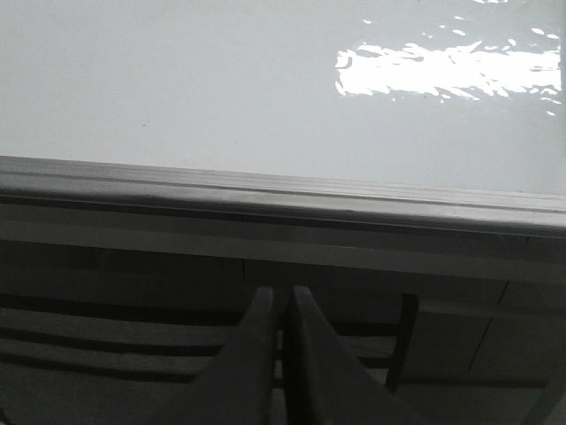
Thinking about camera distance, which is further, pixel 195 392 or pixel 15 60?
pixel 15 60

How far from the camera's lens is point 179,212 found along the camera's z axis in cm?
24.6

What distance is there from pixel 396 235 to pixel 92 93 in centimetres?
19.6

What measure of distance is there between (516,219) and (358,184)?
0.275ft

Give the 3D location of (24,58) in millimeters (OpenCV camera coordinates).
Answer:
(-157, -82, 266)

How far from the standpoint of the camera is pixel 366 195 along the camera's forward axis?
0.239 m

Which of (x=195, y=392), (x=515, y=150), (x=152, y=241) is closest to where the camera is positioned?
(x=195, y=392)

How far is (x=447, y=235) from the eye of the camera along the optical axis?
0.241m

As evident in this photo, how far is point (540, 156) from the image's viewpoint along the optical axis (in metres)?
0.241

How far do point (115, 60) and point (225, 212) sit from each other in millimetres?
115

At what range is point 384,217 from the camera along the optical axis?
0.235m

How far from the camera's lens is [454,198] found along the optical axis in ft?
0.780

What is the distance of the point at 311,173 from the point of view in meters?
0.246

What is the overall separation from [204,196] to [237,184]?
0.019 m

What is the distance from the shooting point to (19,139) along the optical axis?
257 millimetres

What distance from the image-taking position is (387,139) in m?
0.247

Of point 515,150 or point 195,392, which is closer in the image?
point 195,392

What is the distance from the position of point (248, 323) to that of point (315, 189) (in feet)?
0.508

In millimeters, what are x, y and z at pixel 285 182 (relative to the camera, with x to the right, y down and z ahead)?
(1, -7, 243)

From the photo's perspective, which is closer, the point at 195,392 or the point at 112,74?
the point at 195,392

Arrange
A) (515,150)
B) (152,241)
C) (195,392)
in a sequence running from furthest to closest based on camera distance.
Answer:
(152,241), (515,150), (195,392)

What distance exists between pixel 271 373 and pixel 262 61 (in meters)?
0.215

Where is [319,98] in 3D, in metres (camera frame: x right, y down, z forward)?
(0.021, -0.056, 0.253)
